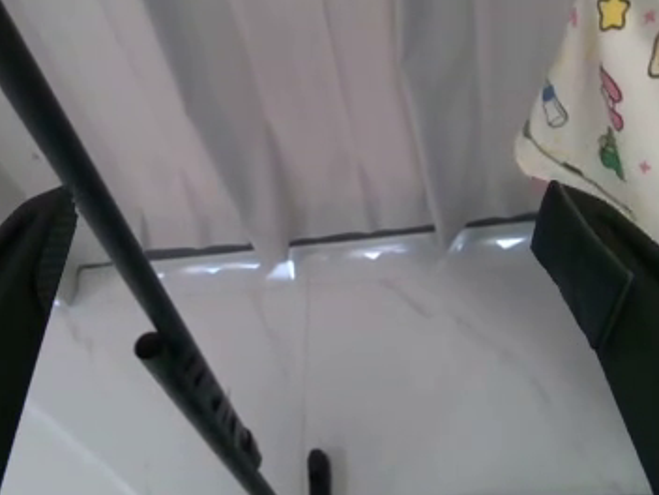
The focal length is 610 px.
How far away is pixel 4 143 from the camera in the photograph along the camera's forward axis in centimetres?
115.9

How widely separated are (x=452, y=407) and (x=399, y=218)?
1.410 ft

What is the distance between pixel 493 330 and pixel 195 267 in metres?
0.685

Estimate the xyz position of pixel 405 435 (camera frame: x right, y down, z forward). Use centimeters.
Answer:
(13.4, 34.2, 113.6)

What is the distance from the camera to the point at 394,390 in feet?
3.912

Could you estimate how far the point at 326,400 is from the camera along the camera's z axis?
1202mm

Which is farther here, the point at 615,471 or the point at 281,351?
the point at 281,351

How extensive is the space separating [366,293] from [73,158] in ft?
3.433

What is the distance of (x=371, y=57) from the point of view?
1.079 m

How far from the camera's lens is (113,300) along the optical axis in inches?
56.23

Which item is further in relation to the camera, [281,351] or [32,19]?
[281,351]

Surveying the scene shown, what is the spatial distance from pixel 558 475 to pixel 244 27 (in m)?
0.914

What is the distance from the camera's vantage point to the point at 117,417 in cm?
124.0

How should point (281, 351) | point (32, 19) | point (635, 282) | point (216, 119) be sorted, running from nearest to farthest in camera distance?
1. point (635, 282)
2. point (32, 19)
3. point (216, 119)
4. point (281, 351)

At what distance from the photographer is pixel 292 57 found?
3.509 ft

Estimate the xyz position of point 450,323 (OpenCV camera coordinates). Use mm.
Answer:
(240, 153, 1266)

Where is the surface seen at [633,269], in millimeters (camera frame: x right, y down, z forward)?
(99, 7, 212)

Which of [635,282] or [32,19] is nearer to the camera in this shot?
[635,282]

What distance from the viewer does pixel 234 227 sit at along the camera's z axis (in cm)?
138.6

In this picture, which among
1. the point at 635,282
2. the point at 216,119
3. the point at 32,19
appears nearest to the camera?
the point at 635,282

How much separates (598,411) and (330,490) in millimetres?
483

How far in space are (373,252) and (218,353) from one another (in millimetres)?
414

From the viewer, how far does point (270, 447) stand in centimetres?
115.4
